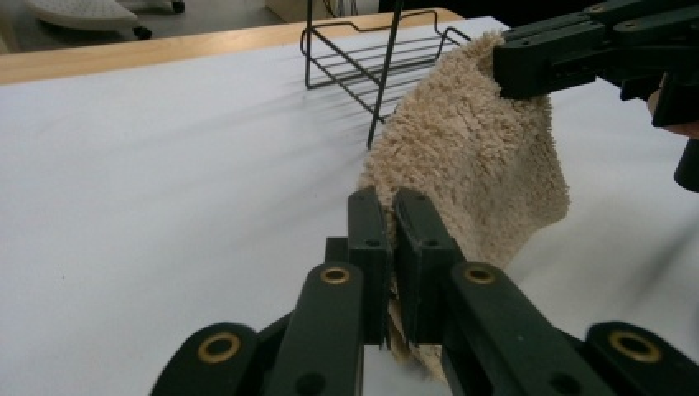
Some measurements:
1. Find the distance between the cloth seen at (x=473, y=169) and the camera. Answer in meters.
It's 0.142 m away.
2. How far is the point at (x=536, y=66) from where the picture was taken? Answer in meters.
About 0.148 m from the camera.
3. Pick the farther one: the point at (x=51, y=18) or the point at (x=477, y=121).
The point at (x=51, y=18) is further away.
4. Distance between the cloth seen at (x=473, y=169) and the point at (x=536, y=66) please
Answer in meters.
Around 0.052 m.
